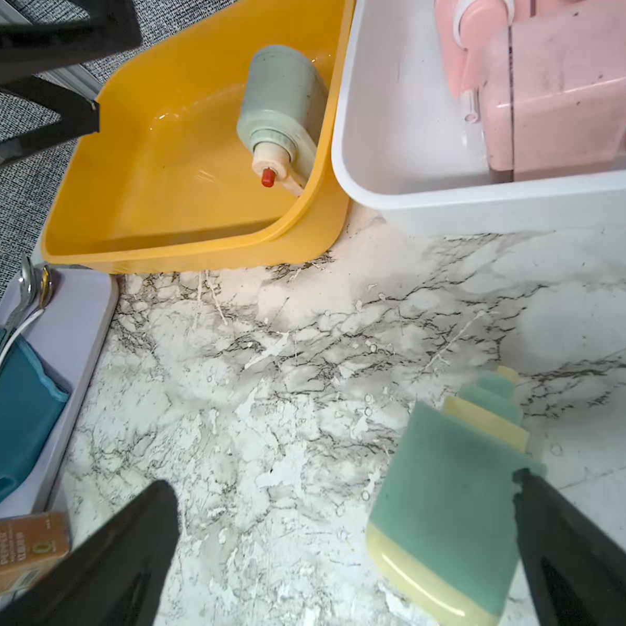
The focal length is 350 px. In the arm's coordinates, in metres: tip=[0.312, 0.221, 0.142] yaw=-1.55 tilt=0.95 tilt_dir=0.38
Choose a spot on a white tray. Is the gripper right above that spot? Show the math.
White tray: at (404, 111)
Where the gripper would land: (405, 491)
Error right in the picture ≈ -0.001 m
Error up in the picture ≈ 0.252 m
Picture right, in the arm's axes = (cos(yaw), sin(yaw)) = (cos(-1.55), sin(-1.55)) = (0.021, -1.000)
Picture up, in the arm's axes = (-sin(yaw), cos(yaw)) = (1.000, 0.021)
Move = error right × picture right + error up × picture up = -0.001 × (0.021, -1.000) + 0.252 × (1.000, 0.021) = (0.252, 0.006) m
Goal = tip + move = (0.312, 0.221) + (0.252, 0.006) = (0.564, 0.227) m
Length of the move = √(0.252² + 0.006²) = 0.252 m
Lined up (within 0.02 m)? 0.252 ≥ 0.02, so no
